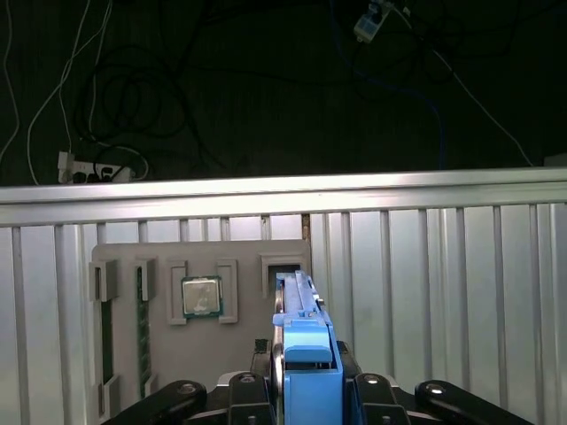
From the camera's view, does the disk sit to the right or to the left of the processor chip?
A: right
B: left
A

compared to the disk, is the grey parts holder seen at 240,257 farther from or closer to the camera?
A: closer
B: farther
B

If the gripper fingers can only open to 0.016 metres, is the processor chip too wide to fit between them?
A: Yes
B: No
A

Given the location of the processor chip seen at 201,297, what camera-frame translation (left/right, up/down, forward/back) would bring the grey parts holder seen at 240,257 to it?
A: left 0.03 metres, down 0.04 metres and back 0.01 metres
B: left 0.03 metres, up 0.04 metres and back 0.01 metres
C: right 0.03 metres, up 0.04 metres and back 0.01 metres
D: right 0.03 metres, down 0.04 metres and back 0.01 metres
A

